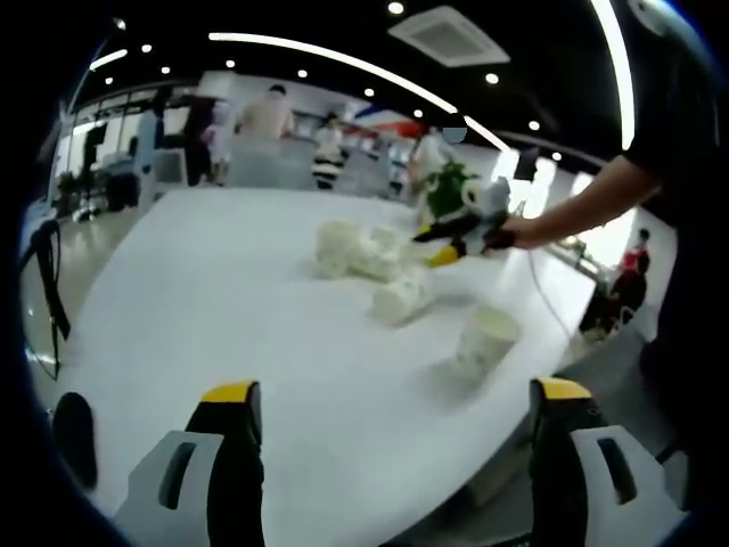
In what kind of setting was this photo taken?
A bright indoor room with people

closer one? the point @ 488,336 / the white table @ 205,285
the point @ 488,336

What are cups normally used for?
They are used for holding drinks.

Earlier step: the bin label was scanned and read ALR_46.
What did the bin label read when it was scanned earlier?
The bin label read ALR_46.

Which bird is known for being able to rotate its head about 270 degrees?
The owl can turn its head that far.

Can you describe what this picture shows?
A blurry fisheye view shows pale cups on a white table, with a person's arm holding a black, grey and yellow device over it and other people in the background.

